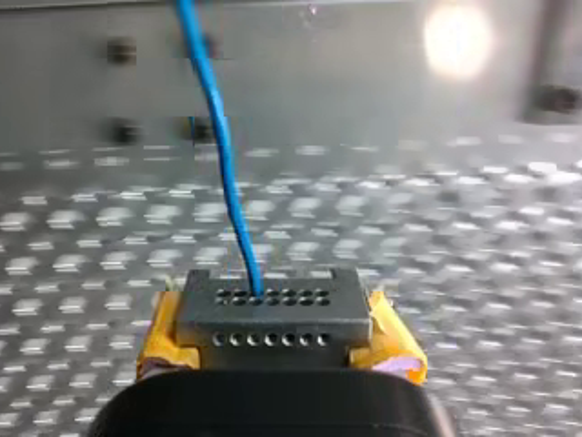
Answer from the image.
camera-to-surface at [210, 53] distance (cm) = 20.3
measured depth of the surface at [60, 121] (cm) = 20.8
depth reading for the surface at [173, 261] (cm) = 23.1
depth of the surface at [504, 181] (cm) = 22.8
